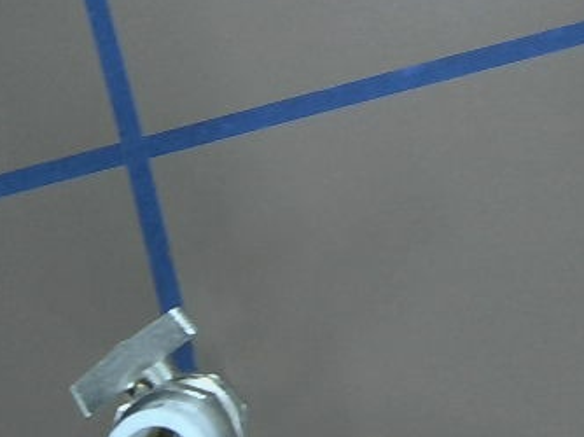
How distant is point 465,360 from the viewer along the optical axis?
34.4cm

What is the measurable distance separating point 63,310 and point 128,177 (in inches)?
2.49

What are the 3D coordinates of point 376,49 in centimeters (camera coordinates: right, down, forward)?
(3.8, -7.5, 35.4)

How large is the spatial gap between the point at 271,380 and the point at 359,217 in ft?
0.257

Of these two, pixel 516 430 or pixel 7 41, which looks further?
pixel 7 41

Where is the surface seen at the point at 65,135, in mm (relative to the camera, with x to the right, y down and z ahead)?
(-100, -37, 360)

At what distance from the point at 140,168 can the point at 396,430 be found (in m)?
0.157

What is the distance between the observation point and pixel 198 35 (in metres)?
0.359

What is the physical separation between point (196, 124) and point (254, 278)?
7.2cm

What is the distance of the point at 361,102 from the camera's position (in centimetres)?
35.3

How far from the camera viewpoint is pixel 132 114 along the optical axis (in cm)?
35.9

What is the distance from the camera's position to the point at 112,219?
0.357 metres

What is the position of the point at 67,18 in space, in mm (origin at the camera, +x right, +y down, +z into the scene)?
(-101, -91, 363)

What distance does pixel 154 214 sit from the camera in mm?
356

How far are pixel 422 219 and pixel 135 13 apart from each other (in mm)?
158

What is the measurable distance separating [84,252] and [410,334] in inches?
5.70

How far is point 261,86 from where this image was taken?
1.168ft

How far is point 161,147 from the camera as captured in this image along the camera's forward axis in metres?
0.357

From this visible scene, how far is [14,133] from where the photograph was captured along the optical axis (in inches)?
14.21
